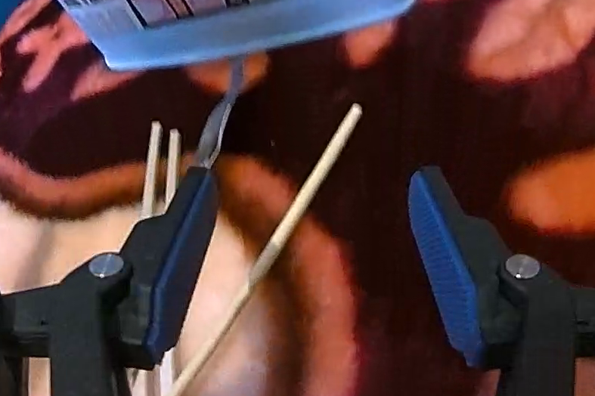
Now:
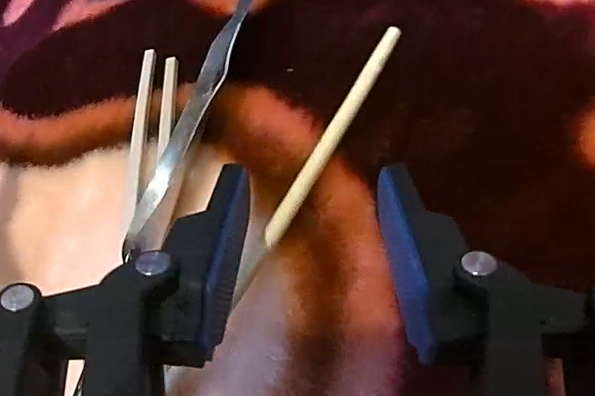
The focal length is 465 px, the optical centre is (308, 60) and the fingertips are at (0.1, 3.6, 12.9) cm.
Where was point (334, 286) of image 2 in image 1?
[302, 318]
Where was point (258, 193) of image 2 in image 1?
[244, 246]
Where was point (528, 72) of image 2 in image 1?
[469, 143]
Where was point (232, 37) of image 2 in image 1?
[225, 113]
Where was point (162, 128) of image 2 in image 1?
[168, 191]
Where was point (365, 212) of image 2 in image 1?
[328, 260]
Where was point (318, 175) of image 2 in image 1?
[292, 230]
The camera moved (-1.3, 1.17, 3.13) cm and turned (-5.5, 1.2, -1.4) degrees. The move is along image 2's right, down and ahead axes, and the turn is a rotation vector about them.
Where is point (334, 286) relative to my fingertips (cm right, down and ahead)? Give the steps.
Match in image 1: (302, 318)
Lens distortion: too large to triangulate
Depth by eye ≈ 11.0 cm
Right of the camera ≈ 0.7 cm
Down from the camera ≈ 5.9 cm
Offset = (right, down, depth) − fingertips = (0.7, 5.9, 11.0) − (0.1, 3.6, 12.9) = (0.6, 2.3, -1.9) cm
Is that point where the fingertips would close? maybe
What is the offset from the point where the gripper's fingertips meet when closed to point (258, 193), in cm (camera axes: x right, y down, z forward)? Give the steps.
Match in image 1: (244, 246)
Lens distortion: too large to triangulate
Depth by eye ≈ 13.2 cm
Right of the camera = (x − centre x) × depth ÷ focal length = (258 − 308) × 13.2 ÷ 465 = -1.4 cm
Down from the camera = (y − centre y) × depth ÷ focal length = (193 − 60) × 13.2 ÷ 465 = 3.8 cm
Offset = (right, down, depth) − fingertips = (-1.4, 3.8, 13.2) − (0.1, 3.6, 12.9) = (-1.5, 0.2, 0.3) cm
Is that point where the fingertips would close? yes
